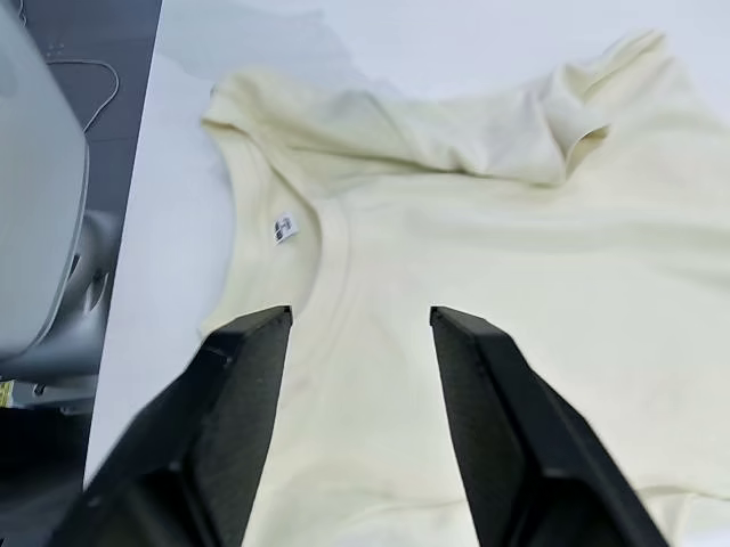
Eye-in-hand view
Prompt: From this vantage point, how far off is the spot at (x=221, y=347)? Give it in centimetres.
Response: Somewhere near 7.0 centimetres.

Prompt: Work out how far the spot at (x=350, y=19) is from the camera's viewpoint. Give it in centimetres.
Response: Depth: 28.5 centimetres.

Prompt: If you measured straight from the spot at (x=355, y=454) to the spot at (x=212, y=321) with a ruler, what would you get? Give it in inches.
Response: Looks like 4.1 inches.

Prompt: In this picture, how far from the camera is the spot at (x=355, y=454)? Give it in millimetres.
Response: 172 millimetres from the camera.

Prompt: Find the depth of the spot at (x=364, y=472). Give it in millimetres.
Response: About 169 millimetres from the camera.

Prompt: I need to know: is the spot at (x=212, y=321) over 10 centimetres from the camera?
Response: yes

